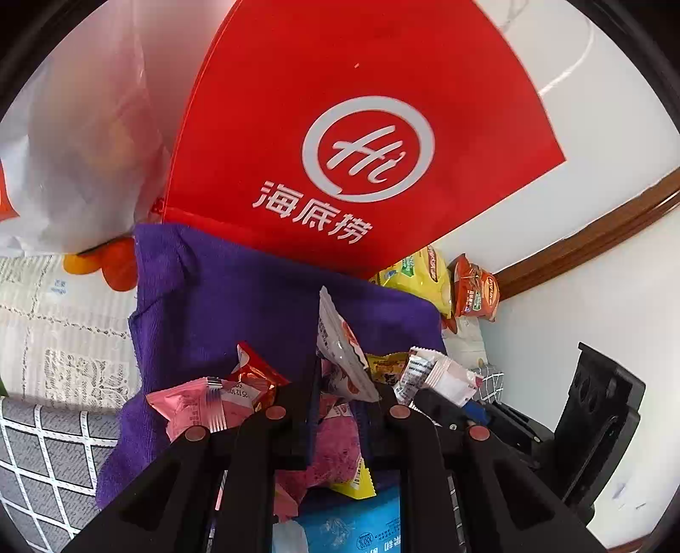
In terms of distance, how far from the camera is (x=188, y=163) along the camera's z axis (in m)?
0.13

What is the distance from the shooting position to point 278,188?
0.17 metres

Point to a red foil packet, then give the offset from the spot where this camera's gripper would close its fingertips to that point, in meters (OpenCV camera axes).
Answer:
(255, 379), offset (-0.057, 0.025, 0.045)

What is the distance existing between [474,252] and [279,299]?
1.424ft

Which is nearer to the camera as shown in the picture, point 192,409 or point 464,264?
point 192,409

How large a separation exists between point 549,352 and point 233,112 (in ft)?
2.34

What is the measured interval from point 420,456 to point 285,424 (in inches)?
1.56

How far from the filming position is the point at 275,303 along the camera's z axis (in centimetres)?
23.6

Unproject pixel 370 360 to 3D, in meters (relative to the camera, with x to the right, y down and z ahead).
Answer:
(0.036, 0.065, 0.253)

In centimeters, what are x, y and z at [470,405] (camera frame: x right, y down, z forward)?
(10.8, 8.7, 17.5)

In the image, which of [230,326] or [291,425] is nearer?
[291,425]

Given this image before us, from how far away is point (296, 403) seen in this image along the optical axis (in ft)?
0.26

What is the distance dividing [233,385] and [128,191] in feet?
0.53

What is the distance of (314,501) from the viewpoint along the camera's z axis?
150mm

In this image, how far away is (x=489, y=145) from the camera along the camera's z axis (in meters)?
0.13

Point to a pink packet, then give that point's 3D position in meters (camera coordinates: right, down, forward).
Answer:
[195, 409], at (-0.072, 0.059, 0.112)

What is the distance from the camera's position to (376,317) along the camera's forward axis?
0.30 meters

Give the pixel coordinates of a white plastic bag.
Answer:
(76, 149)

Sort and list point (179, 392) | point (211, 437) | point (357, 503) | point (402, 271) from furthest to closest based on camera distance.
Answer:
point (402, 271) > point (357, 503) > point (179, 392) > point (211, 437)

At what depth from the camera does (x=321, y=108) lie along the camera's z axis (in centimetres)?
11.3
